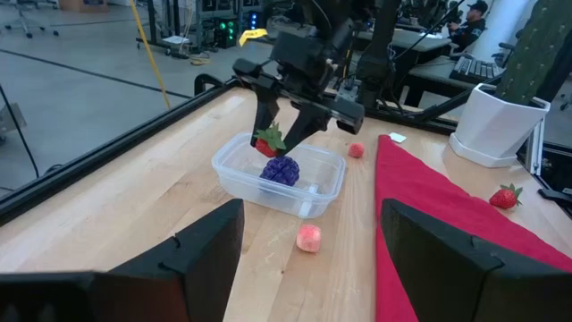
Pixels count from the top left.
the pink ball near column 308, row 238, width
[mm] Answer: 26
I need to know which of the purple fruit and the red toy strawberry near column 503, row 199 is farther from the camera. Answer: red toy strawberry
Estimate the distance from the camera to the pink ball near column 308, row 238. [mm] Answer: 325
